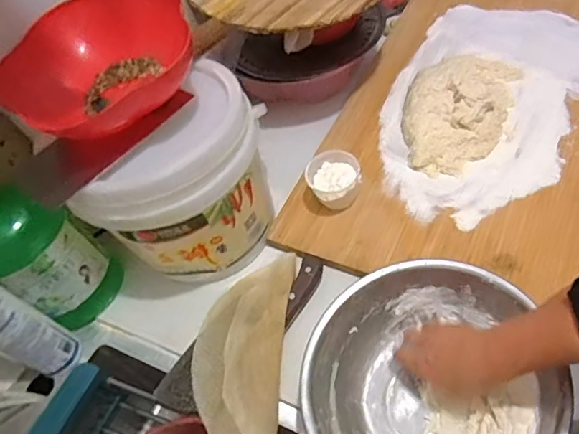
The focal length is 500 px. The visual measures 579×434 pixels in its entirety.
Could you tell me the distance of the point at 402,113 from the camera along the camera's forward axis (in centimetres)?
80.7

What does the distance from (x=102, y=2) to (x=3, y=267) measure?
1.049ft

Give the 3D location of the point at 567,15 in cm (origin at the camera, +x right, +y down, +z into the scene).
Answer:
(52.1, -37.9, 87.6)

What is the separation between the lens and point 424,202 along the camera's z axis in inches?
27.32

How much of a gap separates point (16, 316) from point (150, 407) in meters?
0.23

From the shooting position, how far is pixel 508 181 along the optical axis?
0.69 m

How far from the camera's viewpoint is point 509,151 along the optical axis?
717 mm

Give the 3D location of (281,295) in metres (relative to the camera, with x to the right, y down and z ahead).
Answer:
(-0.007, 0.101, 0.655)

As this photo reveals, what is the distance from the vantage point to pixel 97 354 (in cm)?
70.7

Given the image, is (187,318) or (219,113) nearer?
(219,113)

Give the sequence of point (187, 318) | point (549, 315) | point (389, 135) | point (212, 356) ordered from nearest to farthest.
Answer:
point (549, 315), point (212, 356), point (187, 318), point (389, 135)

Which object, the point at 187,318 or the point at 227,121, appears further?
the point at 187,318

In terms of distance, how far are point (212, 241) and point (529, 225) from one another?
412 millimetres

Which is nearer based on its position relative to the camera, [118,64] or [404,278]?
[404,278]

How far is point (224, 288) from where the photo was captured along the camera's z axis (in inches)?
27.68

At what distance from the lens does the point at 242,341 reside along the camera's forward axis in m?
0.63

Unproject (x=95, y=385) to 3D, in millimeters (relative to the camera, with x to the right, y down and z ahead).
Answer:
(-253, 228, 732)

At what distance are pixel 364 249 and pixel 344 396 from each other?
0.19 m

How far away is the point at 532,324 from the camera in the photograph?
415 millimetres

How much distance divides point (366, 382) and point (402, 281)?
0.412 ft

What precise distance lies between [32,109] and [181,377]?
0.34 meters

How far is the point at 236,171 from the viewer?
1.968 ft

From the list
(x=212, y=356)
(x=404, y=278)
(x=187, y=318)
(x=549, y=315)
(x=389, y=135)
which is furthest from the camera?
(x=389, y=135)
